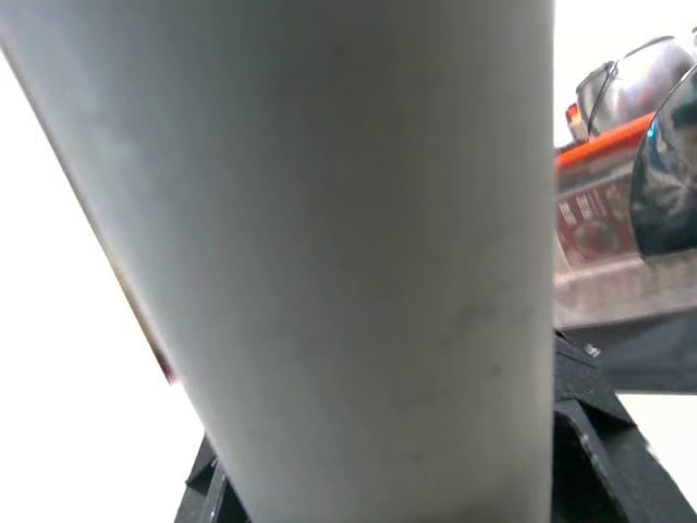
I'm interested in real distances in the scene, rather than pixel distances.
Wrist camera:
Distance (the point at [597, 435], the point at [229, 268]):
57 millimeters
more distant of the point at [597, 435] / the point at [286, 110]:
The point at [597, 435]
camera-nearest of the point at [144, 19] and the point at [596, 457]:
The point at [144, 19]
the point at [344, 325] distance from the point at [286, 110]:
24 millimeters
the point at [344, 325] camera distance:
50 millimeters
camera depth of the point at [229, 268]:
48 millimeters
